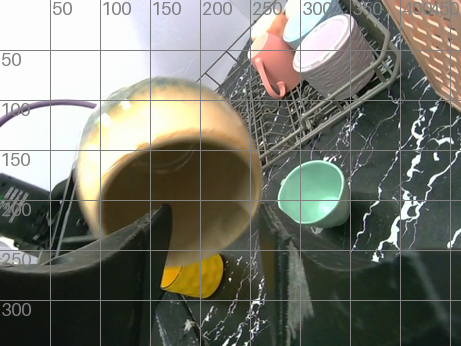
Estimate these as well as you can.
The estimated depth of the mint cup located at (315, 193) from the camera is 15 in.
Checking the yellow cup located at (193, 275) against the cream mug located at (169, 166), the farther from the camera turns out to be the yellow cup.
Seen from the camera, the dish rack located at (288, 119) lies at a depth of 22 in.
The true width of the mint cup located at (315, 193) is 4 in.
